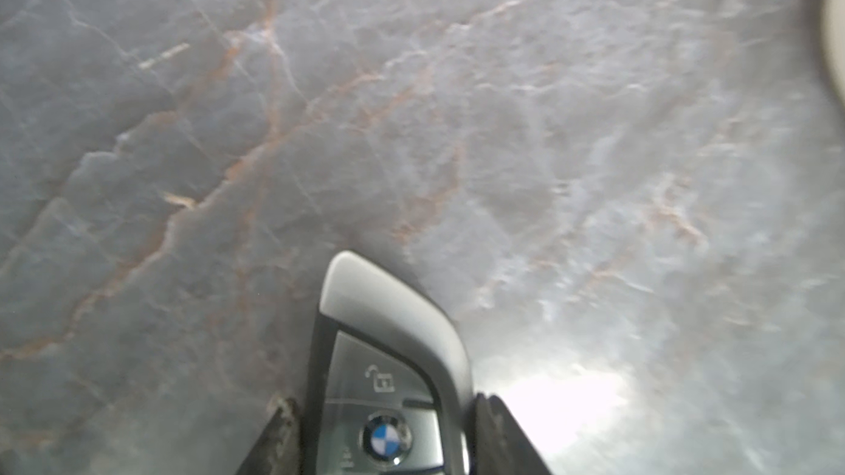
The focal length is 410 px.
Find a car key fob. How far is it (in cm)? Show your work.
Pixel: (389, 382)
Endpoints: (307, 398), (472, 399)
Size in pixels = √((472 - 307)² + (399 - 398)²) = 165 px
Physical size ≈ 3.5 cm
Depth = focal length × physical size / size in pixels = 410 × 3.5 / 165 = 8.7 cm
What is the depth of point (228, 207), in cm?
9.6
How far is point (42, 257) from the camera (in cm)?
9.1
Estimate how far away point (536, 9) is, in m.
0.10
